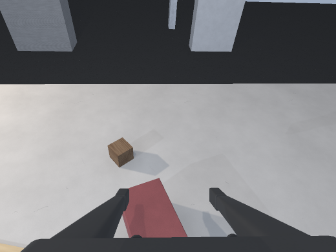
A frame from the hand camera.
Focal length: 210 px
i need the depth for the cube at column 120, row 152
30.1 cm
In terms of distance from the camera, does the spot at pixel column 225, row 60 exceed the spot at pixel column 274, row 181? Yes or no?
yes
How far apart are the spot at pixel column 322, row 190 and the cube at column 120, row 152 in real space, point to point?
29.0 cm
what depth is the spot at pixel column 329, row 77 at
210.8 cm
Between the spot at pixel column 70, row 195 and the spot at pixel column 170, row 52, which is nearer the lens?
the spot at pixel column 70, row 195
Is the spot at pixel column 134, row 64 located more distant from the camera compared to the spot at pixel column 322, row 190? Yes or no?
yes
